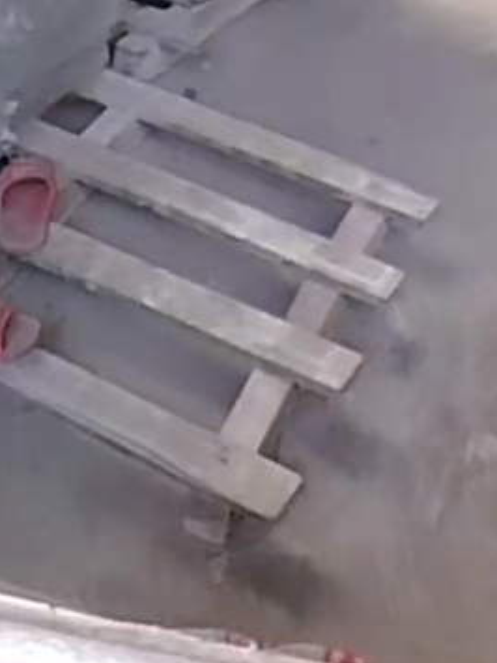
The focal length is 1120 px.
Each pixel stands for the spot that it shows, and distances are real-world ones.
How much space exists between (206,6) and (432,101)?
1.296 feet

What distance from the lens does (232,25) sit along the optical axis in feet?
5.939

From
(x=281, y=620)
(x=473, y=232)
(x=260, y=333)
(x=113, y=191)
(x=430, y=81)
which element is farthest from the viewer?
(x=430, y=81)

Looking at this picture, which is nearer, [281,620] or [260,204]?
[281,620]

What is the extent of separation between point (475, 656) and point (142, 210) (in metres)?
0.607

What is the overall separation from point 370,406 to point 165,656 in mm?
859

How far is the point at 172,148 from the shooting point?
56.43 inches

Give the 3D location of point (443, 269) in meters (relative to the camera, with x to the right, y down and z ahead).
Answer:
(0.250, -0.081, 1.474)

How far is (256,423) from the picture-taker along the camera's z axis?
3.831 feet

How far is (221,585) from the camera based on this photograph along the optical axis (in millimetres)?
1058

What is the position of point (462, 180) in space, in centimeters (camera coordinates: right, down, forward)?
(30.1, -21.5, 160.6)

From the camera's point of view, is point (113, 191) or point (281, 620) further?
point (113, 191)

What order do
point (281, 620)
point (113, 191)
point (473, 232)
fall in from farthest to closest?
point (473, 232)
point (113, 191)
point (281, 620)

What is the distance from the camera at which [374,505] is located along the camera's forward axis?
45.18 inches

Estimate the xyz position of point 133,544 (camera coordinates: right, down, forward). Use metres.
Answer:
(-0.108, 0.198, 1.073)

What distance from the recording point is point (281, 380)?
117.8 centimetres

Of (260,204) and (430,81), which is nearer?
(260,204)

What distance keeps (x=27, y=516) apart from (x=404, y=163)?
0.803 meters

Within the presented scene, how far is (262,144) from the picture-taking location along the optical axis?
1.493 meters

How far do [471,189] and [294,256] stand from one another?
395 mm

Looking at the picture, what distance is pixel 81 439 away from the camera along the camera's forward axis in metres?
1.093

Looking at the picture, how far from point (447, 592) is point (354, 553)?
90 millimetres

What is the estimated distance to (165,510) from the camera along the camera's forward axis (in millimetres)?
1088
